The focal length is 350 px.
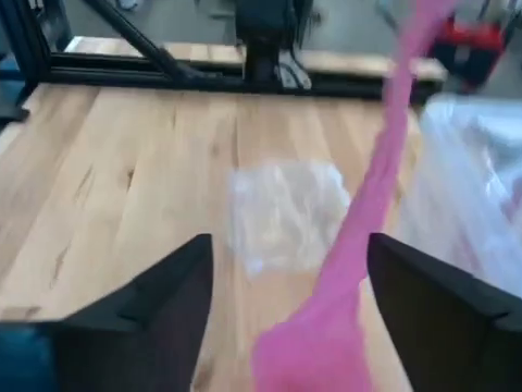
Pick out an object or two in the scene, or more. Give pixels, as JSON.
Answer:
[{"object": "bandage", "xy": [358, 240]}, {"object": "crumpled clear wrapper", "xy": [285, 213]}]

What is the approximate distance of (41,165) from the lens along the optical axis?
43.2 cm

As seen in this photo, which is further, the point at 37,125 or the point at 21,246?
the point at 37,125

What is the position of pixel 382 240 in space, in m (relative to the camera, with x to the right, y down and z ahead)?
(0.034, 0.012, 0.100)

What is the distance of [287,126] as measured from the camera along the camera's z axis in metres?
0.541

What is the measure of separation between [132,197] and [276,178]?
6.98 inches

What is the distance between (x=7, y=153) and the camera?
44.1 centimetres

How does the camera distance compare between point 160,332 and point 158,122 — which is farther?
point 158,122

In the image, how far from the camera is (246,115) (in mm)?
551

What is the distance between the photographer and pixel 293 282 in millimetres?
351

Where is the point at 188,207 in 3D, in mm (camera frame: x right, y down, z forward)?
(-83, 13, 408)

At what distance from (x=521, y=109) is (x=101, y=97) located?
0.541 meters

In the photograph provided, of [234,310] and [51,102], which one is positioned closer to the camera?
[234,310]

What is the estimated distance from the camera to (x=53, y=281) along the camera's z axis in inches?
12.86

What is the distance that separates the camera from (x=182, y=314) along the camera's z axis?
0.077 m

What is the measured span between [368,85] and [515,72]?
283.0 cm

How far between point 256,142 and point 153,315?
456 millimetres

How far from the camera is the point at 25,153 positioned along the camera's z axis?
0.444m
